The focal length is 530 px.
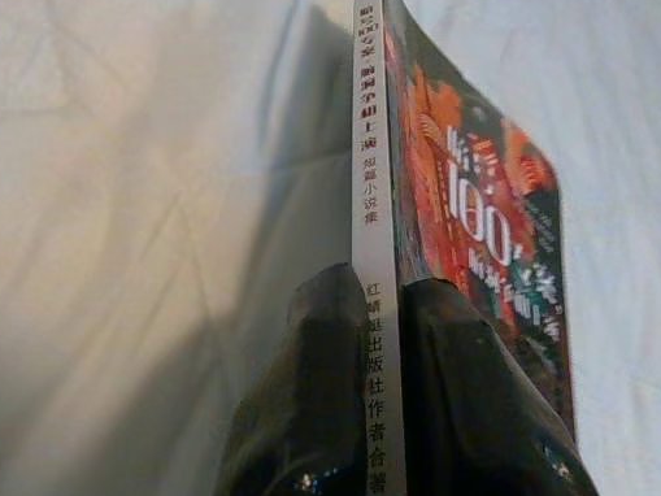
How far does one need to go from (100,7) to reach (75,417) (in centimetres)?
10.4

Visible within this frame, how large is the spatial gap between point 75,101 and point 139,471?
0.084 metres

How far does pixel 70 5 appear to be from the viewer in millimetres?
133

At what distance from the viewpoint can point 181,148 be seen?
0.134 meters

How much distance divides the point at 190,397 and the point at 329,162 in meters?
0.084

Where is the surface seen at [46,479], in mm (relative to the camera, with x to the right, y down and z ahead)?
(-51, 41, 93)

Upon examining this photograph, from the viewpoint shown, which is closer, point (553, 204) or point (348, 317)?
point (348, 317)

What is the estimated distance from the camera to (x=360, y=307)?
8.1 centimetres

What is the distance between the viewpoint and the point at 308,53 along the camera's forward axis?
180 millimetres

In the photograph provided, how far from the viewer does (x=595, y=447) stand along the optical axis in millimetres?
205

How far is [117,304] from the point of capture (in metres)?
0.111

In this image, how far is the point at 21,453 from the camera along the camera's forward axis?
9.3cm

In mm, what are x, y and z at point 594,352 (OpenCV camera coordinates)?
(117, 47, 230)

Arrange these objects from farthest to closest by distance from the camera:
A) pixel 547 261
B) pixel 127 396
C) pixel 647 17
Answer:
pixel 647 17 → pixel 547 261 → pixel 127 396

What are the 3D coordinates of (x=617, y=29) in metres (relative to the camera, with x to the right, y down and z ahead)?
(0.246, -0.188, 0.446)

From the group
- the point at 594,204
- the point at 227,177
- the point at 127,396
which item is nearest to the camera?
the point at 127,396

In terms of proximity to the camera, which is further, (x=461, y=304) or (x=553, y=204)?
(x=553, y=204)

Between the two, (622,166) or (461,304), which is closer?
(461,304)

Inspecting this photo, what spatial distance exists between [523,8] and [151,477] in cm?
34.3

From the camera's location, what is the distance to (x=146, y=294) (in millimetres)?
115

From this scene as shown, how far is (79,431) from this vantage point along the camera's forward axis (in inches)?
3.90

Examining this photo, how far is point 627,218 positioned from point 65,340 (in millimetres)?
310

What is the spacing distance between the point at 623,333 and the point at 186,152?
227mm
